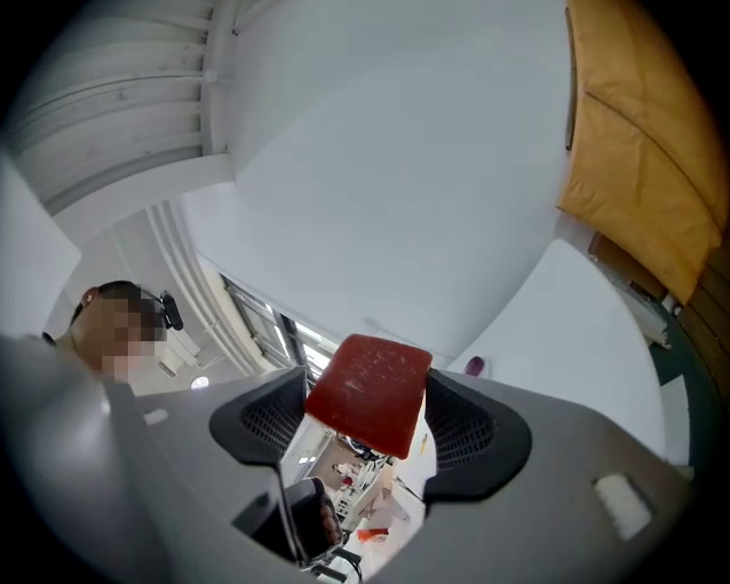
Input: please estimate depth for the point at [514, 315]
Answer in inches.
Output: 16.1 inches
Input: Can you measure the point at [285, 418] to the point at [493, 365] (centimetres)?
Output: 56.2 centimetres
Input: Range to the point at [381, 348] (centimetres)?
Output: 10.2 centimetres
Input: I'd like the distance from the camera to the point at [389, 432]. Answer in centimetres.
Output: 6.9 centimetres
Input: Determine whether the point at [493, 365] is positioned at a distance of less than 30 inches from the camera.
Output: Yes
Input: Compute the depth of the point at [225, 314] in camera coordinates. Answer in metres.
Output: 3.173 metres
